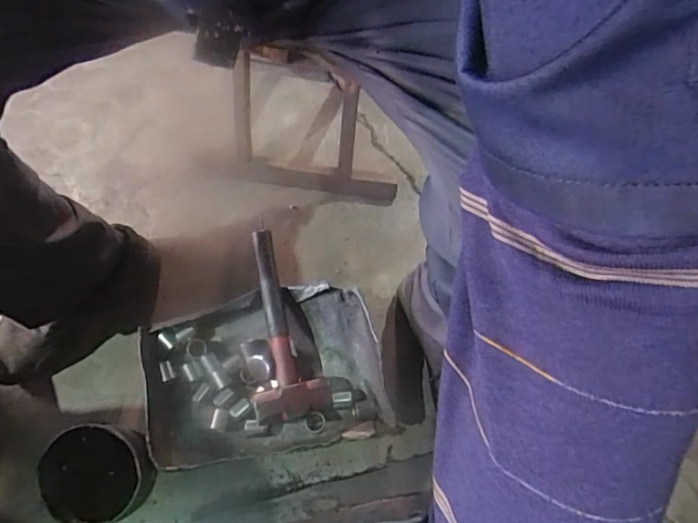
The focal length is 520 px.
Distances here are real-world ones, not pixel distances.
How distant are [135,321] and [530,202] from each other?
2.308 feet

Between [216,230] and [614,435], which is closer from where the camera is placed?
[614,435]

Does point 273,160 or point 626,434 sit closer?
point 626,434

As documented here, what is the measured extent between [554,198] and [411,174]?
704 millimetres

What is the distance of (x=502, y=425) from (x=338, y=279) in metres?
0.62

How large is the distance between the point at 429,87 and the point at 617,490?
26.7cm

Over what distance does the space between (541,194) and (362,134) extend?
746 millimetres

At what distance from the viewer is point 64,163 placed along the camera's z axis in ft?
2.68

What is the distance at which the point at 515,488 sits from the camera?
0.555ft

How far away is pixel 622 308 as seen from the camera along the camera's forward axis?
0.14 metres

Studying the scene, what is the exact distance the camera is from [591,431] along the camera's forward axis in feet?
0.50

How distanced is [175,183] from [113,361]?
281 mm

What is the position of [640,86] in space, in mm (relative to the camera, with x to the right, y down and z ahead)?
(69, -42, 123)

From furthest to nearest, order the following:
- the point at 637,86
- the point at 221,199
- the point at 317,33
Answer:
the point at 221,199 > the point at 317,33 > the point at 637,86

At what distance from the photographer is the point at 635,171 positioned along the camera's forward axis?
0.13 metres

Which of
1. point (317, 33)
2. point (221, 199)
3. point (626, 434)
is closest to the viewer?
point (626, 434)

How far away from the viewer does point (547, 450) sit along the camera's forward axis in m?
0.16

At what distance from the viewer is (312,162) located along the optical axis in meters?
0.84

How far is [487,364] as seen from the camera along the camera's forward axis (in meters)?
0.18

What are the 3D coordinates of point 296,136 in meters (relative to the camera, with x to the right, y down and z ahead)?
(-0.088, -0.208, 0.859)

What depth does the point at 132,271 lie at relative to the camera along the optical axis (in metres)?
0.74

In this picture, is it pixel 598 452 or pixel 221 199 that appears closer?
pixel 598 452

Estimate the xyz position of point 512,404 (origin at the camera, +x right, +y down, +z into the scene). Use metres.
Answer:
(0.053, 0.046, 0.169)
